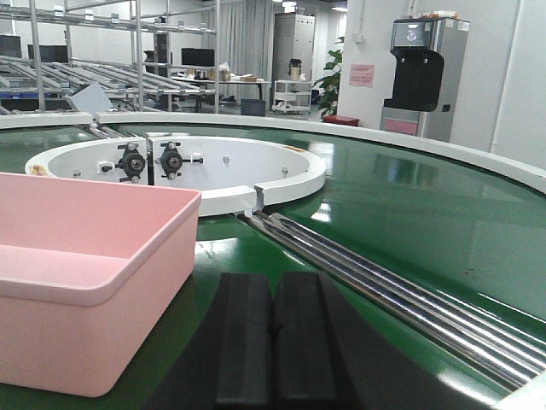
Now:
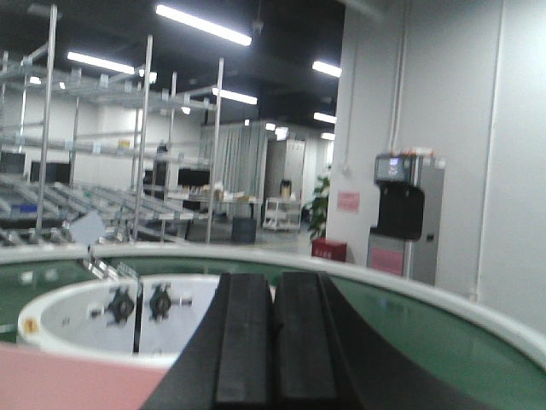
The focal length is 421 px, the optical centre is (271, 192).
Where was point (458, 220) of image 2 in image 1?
[478, 88]
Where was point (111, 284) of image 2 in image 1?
[119, 140]
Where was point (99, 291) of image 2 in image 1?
[107, 146]
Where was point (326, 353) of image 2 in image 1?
on the gripper
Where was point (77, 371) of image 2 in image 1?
[87, 195]
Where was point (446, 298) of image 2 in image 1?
[465, 150]
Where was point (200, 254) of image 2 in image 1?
[208, 121]
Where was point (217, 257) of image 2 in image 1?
[226, 123]
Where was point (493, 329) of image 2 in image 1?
[513, 173]
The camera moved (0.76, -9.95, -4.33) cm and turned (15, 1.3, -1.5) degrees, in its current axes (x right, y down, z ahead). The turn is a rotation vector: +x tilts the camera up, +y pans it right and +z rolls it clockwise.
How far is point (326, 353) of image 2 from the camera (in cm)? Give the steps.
Match in image 1: it moves with the camera, so can't triangulate
Depth ≈ 8.4 cm
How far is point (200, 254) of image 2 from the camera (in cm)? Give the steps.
Match in image 1: (208, 121)
Lens distortion: small
Corrected for the turn = (208, 121) rotated by (-15, -1.3, 1.5) degrees = (199, 230)
Disparity in y = 230 - 254 = -24 px
Pixels from centre = 230 - 192 = 38 px
Depth = (focal length × move down - pixels from centre × move ahead) / disparity = (421 × (-9.95) - 38 × (-4.33)) / (-24) = (-4188.95 - (-164.54)) / (-24) = -4024.41 / (-24) = 167.7 cm
